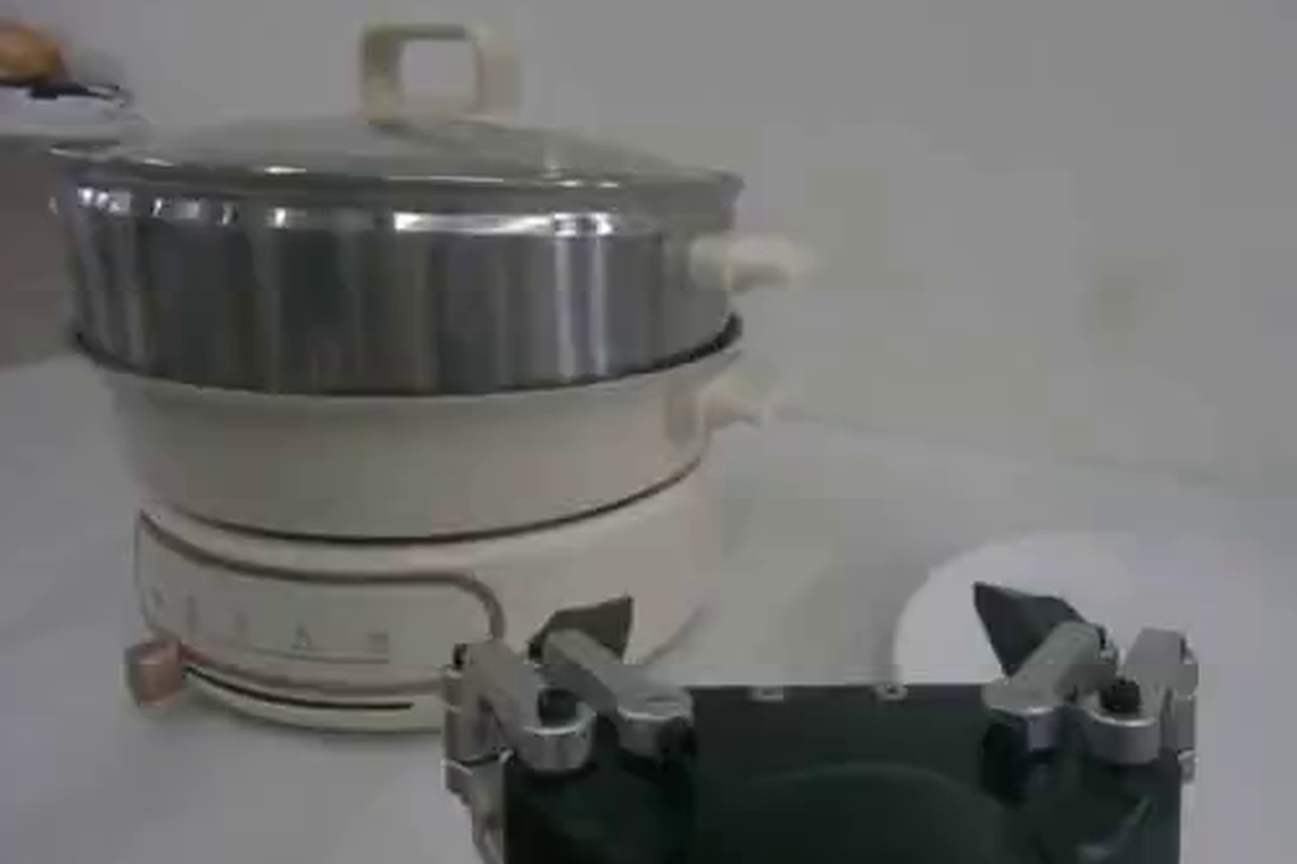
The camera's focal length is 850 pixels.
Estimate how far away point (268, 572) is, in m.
0.309
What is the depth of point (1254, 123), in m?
0.614
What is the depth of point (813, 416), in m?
0.765
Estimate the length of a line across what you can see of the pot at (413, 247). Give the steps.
Physical size: about 24.8 cm
Opposite edges: (55, 210), (732, 210)
Size in the image = 732 - 55 = 677 px
